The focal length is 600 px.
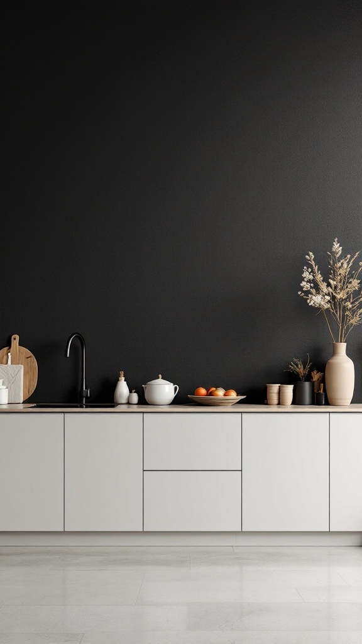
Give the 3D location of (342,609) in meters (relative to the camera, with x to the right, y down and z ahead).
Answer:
(0.71, 1.26, 2.65)

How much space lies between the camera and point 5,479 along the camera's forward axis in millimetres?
3453

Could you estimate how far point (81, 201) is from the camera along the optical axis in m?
4.01

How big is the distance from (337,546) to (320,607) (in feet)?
3.00

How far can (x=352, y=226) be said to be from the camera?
13.2 ft

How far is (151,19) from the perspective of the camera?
4.05 m

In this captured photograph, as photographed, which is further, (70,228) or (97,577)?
(70,228)

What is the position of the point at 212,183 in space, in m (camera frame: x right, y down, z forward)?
(0.21, -0.92, 4.02)

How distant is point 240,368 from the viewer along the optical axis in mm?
3955

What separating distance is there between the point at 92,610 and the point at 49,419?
116cm

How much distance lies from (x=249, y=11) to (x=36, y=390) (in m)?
2.89

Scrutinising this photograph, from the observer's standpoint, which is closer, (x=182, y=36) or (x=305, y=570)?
(x=305, y=570)

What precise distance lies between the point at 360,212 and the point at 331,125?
613 millimetres

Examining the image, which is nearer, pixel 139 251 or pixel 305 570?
pixel 305 570

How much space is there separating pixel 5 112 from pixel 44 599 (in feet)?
9.84

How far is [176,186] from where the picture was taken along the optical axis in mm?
4012

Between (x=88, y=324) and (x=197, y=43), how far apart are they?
6.61 feet

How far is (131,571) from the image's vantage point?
122 inches

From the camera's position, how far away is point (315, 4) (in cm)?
405

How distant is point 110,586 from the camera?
114 inches

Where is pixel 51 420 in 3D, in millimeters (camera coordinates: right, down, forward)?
(-745, 568, 3479)
